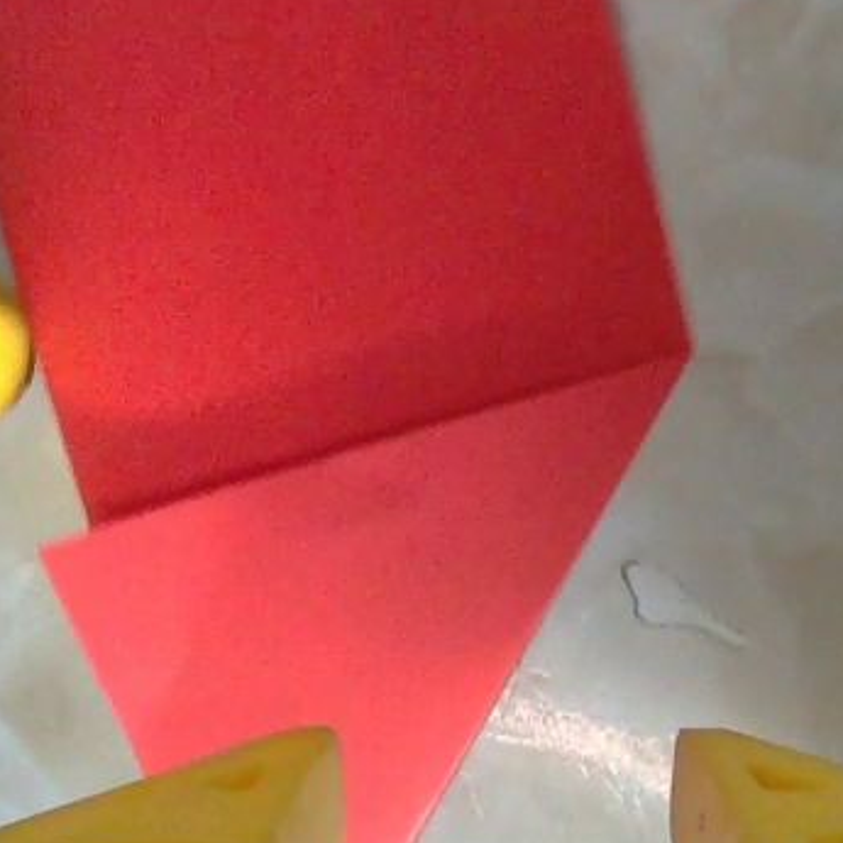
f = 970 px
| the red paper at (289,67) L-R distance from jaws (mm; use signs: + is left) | +29 |
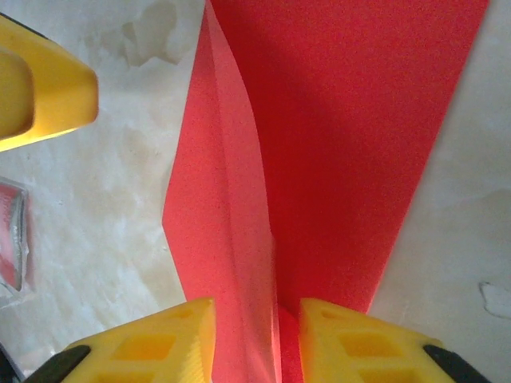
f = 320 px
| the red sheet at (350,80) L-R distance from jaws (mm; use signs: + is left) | -27 |
